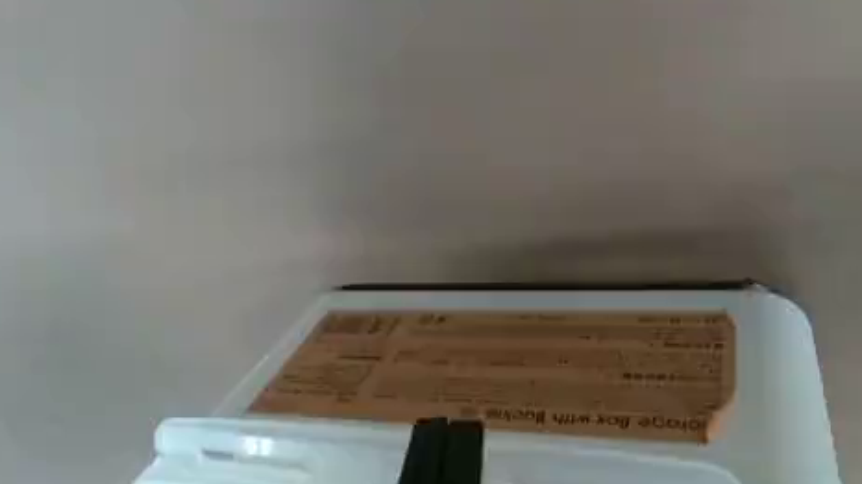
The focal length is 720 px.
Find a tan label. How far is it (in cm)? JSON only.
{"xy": [640, 375], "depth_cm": 21.9}
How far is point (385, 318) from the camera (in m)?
0.283
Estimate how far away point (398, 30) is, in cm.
24.6
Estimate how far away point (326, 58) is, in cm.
25.9
